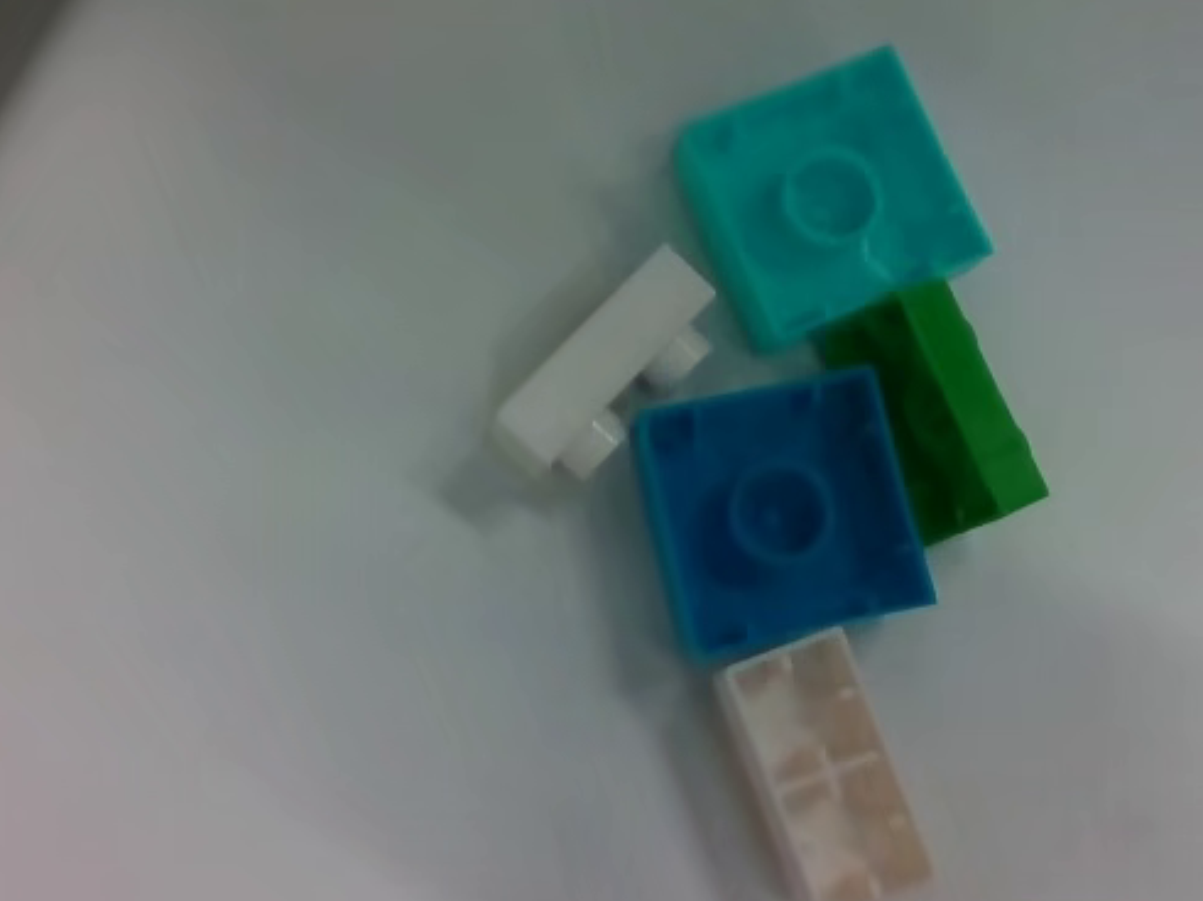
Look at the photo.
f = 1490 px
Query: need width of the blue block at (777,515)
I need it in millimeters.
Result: Around 32mm.
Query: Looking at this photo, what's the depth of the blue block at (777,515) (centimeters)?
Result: Around 19.0cm.
